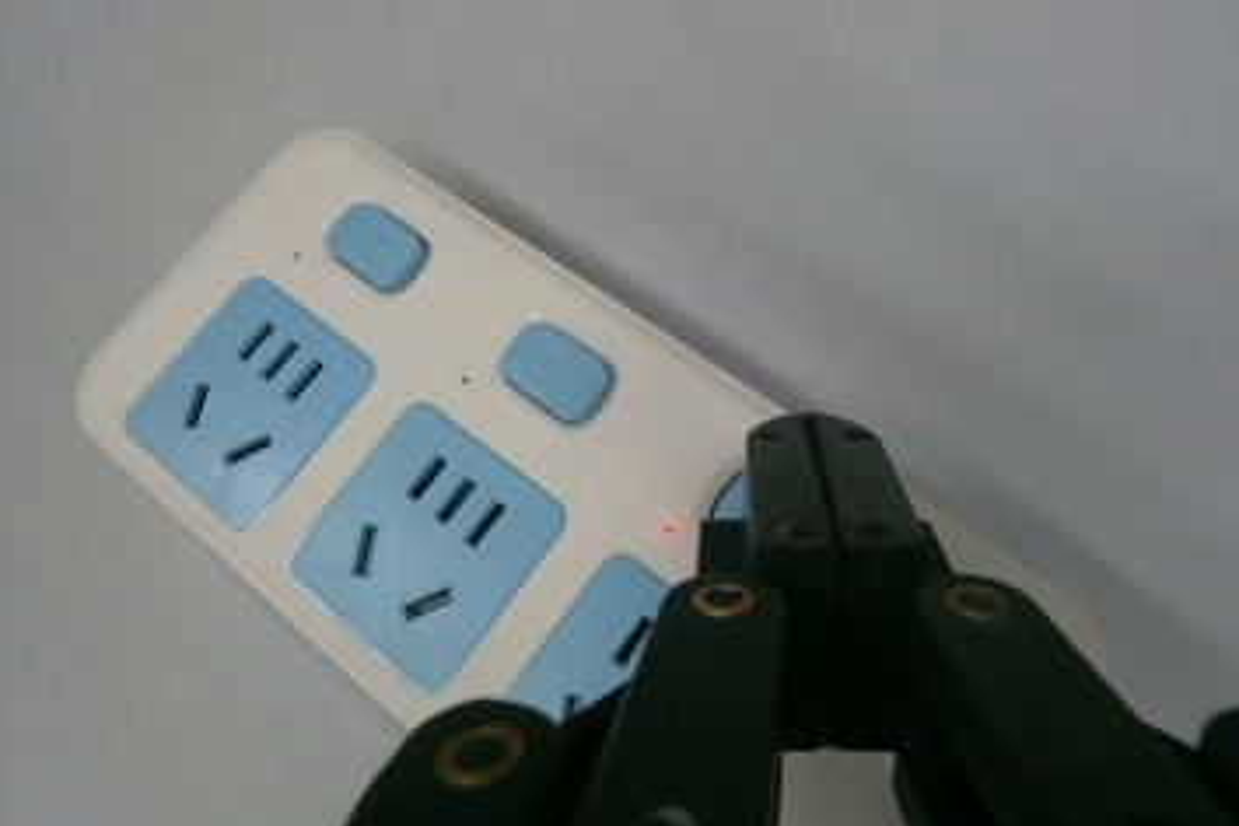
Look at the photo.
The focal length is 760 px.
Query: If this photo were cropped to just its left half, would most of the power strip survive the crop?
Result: Yes
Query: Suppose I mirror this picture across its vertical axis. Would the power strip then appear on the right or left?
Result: Right
